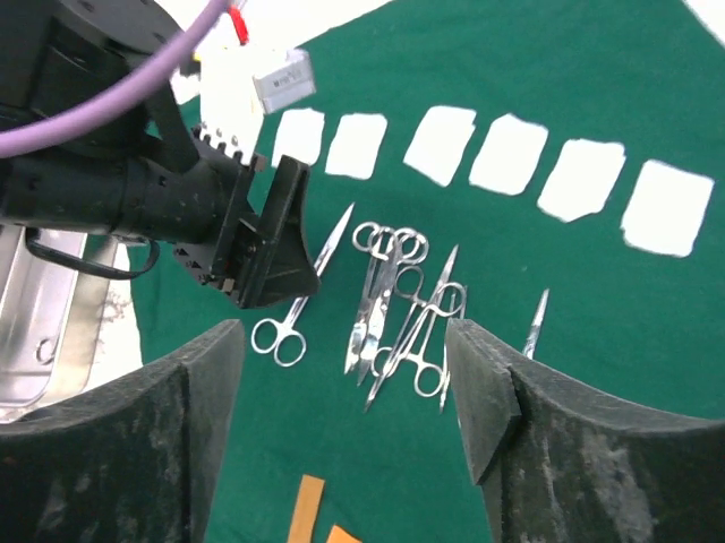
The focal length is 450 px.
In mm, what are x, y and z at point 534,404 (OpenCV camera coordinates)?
(31, 24, 81)

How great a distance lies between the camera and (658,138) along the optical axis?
14.34 inches

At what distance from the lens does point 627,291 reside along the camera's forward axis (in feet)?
1.094

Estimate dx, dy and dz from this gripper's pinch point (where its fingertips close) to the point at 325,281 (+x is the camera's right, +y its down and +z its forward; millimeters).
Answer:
(-28, -11, 252)

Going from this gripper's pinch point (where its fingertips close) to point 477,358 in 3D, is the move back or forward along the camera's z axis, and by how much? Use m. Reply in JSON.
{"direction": "back", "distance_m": 0.034}

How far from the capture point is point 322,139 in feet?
1.481

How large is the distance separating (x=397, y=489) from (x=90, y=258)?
0.367m

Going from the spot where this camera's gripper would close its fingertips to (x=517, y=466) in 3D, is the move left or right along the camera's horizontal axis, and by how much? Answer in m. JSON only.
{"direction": "right", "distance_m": 0.037}

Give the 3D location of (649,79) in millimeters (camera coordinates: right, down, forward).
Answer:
(248, -169, 383)

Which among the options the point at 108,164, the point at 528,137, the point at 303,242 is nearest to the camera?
the point at 108,164

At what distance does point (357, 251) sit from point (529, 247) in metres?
0.146

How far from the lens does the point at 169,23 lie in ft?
0.646

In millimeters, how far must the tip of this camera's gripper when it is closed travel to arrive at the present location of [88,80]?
144

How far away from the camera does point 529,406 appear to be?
3.28 inches

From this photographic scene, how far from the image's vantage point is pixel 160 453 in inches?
3.45

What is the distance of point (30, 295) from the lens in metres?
0.489

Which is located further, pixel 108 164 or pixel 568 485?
pixel 108 164

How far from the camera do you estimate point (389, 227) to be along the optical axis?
39.9 cm

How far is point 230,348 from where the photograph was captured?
136mm

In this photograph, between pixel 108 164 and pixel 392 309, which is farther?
pixel 392 309

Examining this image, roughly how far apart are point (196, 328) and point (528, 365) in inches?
14.81

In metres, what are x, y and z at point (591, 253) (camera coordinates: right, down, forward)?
(0.179, -0.015, 0.349)

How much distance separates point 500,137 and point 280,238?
22.9cm

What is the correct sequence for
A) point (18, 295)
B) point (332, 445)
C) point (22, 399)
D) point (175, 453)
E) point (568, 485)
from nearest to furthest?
point (568, 485), point (175, 453), point (332, 445), point (22, 399), point (18, 295)

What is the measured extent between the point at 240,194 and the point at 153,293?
23.5cm

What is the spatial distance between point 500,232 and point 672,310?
0.449 ft

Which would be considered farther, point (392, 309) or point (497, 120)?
point (497, 120)
